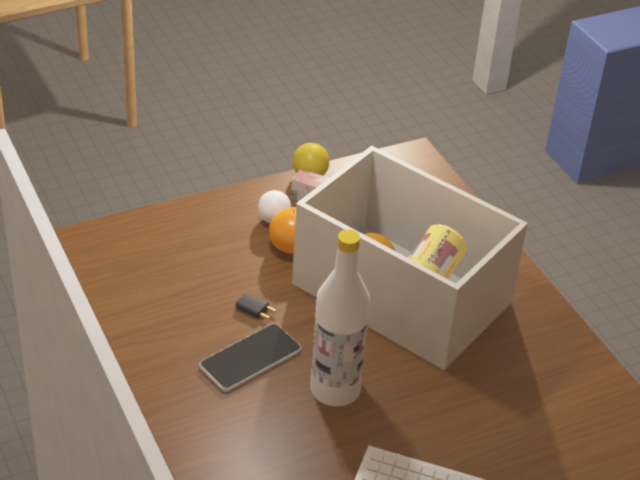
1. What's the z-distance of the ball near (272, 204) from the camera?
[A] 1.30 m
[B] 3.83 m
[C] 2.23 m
C
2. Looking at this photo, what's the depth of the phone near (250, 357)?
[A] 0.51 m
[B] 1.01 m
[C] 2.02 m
C
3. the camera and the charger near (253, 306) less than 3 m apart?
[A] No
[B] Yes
B
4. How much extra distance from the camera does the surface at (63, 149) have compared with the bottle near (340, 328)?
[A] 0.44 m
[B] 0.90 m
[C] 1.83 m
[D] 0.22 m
C
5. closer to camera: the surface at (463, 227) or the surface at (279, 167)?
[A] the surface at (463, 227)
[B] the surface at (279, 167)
A
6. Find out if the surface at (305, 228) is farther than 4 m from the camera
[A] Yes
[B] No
B
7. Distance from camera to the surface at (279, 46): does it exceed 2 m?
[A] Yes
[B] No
A
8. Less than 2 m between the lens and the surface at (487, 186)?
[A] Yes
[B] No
B
